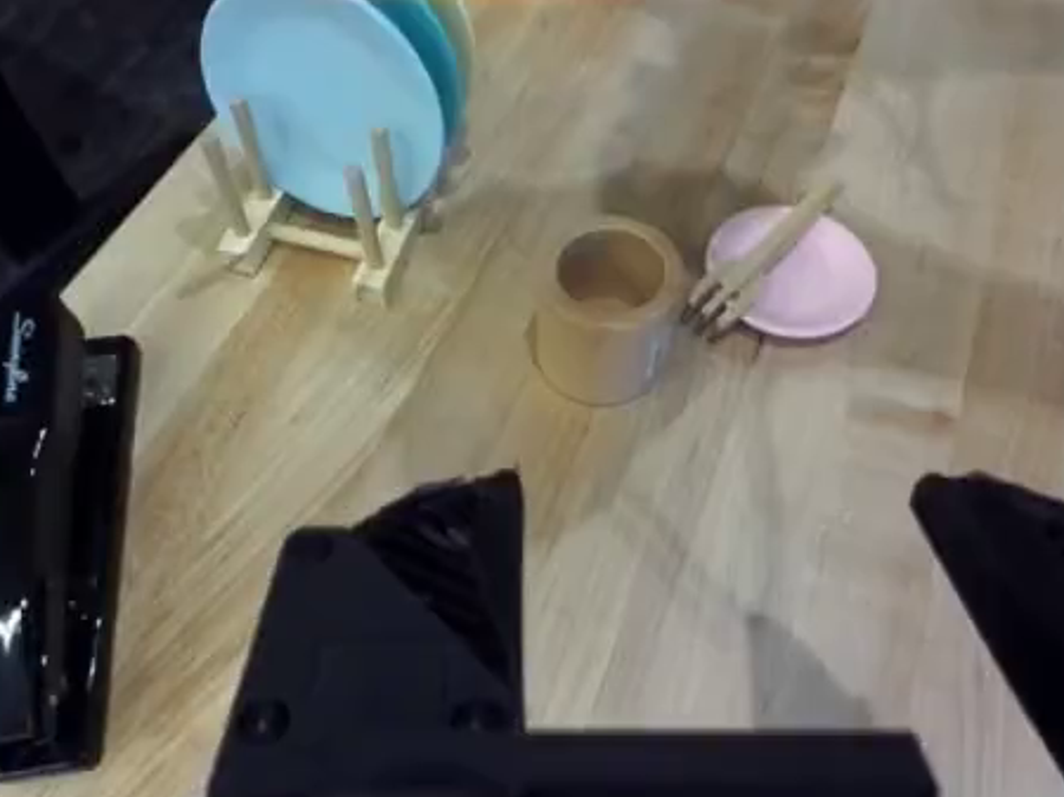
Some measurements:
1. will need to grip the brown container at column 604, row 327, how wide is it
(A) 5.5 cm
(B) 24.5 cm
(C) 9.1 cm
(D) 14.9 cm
A
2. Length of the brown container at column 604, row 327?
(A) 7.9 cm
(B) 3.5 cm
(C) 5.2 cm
A
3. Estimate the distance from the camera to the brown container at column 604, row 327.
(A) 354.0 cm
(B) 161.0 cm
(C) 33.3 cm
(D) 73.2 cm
C
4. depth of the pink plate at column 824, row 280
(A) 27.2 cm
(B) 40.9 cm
B
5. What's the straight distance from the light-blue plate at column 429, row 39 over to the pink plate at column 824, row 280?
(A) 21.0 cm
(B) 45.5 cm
A
